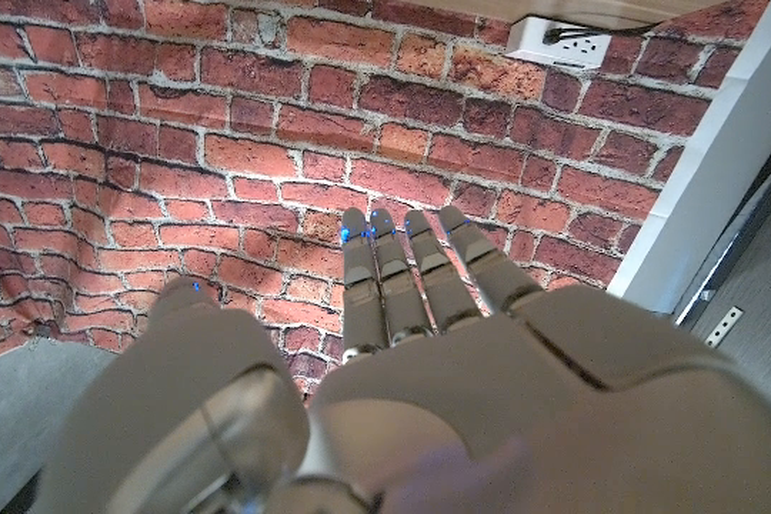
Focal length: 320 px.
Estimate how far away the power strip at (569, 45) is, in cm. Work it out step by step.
Actual size ≈ 15.1 cm
Edge pixels: (511, 34), (604, 53)
Size in pixels = √((604 − 511)² + (53 − 34)²) = 95 px
Depth = focal length × actual size ÷ size in pixels = 320 × 15.1 ÷ 95 = 50.9 cm
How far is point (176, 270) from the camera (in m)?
0.81
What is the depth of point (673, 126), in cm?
56.6
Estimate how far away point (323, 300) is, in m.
0.73
